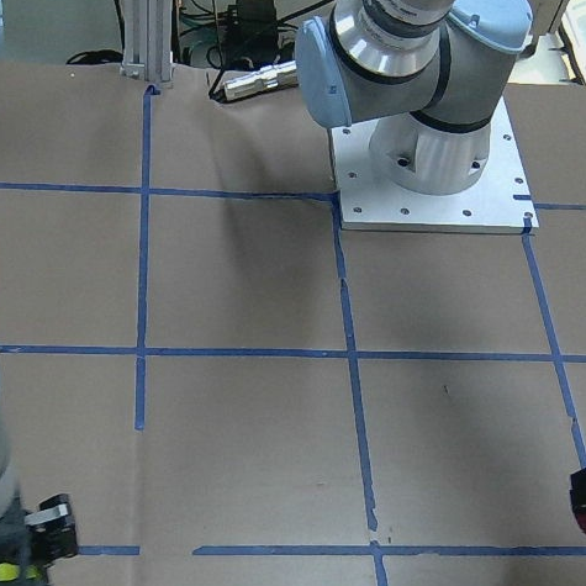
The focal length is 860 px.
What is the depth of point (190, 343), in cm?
98.4
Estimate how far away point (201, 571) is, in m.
0.847
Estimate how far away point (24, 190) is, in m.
1.087
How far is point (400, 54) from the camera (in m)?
0.870
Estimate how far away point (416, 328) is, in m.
1.007
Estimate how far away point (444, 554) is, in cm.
86.8
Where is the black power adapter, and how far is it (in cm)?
(251, 24), 221.9 cm
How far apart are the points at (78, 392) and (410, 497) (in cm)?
37.3
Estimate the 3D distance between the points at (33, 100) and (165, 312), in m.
0.396
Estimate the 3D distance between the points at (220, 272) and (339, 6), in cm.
31.4
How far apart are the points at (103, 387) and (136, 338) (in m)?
0.073
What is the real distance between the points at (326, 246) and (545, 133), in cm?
38.2
